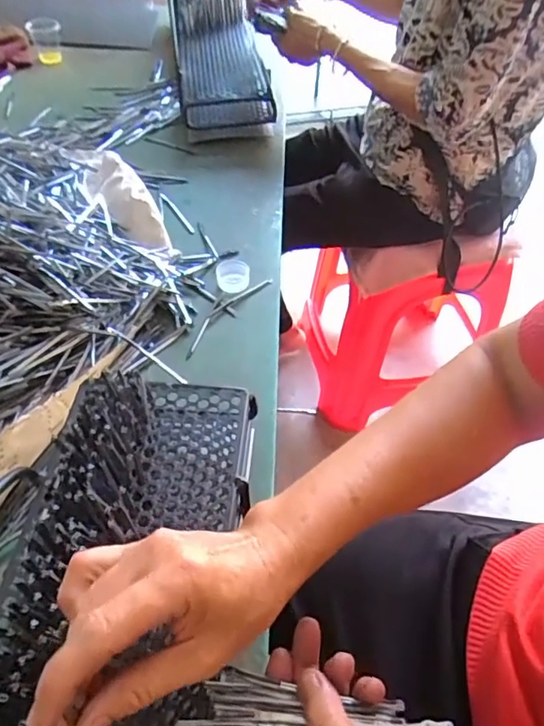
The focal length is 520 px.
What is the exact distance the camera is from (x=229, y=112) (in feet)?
2.845

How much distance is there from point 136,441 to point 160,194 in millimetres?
495

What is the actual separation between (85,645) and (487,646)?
306 millimetres

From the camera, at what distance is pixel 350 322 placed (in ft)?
3.503

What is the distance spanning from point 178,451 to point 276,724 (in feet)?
0.629

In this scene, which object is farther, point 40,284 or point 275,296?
point 275,296

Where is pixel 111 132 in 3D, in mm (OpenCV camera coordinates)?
(-272, -391, 888)

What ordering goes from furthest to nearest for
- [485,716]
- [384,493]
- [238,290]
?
1. [238,290]
2. [485,716]
3. [384,493]

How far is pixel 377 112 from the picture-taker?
90.7 centimetres

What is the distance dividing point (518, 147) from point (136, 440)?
79.7 centimetres

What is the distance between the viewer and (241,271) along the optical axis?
2.150ft

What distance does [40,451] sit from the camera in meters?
0.479

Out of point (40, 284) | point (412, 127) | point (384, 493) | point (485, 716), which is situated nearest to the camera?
point (384, 493)

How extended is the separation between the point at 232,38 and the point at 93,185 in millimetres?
498

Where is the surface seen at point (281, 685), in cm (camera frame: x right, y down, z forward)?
(0.5, 18.0, 29.4)

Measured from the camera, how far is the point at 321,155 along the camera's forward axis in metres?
1.087

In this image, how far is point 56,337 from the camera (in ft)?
1.791

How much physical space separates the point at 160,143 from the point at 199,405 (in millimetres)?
628

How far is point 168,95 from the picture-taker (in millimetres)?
1013

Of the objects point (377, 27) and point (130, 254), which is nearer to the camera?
point (130, 254)

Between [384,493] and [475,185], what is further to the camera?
[475,185]

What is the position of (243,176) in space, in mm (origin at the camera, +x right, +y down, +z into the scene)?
(-45, -297, 832)

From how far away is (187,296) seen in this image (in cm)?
63.9
